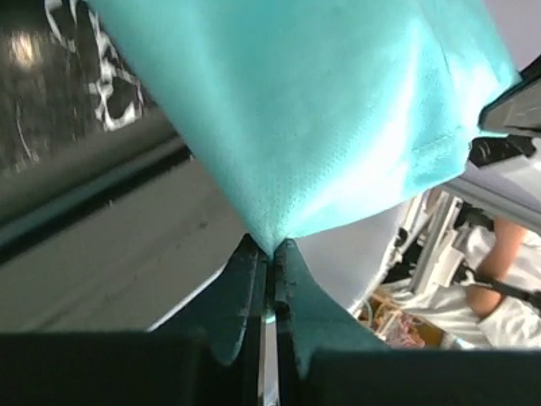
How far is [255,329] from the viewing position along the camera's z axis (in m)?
0.08

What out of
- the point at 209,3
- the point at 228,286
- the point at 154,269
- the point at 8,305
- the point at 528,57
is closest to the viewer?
the point at 228,286

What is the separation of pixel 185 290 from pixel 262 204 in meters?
0.26

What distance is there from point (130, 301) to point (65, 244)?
0.261ft

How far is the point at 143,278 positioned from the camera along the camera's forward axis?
1.083ft

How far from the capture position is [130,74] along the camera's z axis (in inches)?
9.67

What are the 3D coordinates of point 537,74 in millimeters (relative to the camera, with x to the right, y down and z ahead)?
(146, -70, 279)

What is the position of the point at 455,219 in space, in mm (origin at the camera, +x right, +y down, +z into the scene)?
(539, 46, 1528)

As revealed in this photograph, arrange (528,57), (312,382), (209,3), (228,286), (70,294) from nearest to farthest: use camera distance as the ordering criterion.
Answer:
(312,382) < (228,286) < (209,3) < (70,294) < (528,57)

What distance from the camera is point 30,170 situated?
0.22 metres

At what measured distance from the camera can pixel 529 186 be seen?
1.612 feet

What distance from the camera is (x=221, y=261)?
0.41 m

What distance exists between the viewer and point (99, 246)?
283 mm

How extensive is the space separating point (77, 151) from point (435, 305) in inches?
64.68

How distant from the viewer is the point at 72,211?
10.10 inches

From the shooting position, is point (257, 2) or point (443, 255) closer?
point (257, 2)

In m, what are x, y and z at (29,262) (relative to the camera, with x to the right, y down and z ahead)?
(-0.112, 0.027, 0.246)

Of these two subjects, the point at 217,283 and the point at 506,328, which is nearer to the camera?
the point at 217,283

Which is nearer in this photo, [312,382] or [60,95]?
[312,382]

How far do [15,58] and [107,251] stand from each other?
12.5 cm

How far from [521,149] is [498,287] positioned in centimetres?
112.5

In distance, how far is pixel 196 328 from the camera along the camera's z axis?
0.257ft
